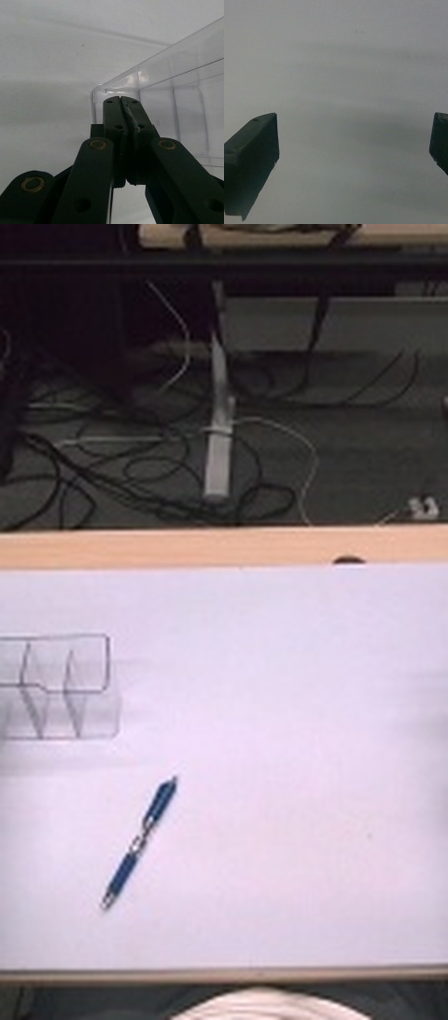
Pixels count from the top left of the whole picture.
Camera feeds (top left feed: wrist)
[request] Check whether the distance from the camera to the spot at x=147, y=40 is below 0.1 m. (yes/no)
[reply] No.
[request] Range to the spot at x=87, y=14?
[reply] I'd say 16 cm.
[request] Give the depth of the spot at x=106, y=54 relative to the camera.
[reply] The spot at x=106, y=54 sits about 16 cm away.
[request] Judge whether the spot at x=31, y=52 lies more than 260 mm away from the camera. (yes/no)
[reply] No.
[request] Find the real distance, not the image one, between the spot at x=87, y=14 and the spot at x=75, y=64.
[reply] The distance is about 4 cm.
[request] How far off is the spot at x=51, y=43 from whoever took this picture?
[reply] 14 cm, roughly.
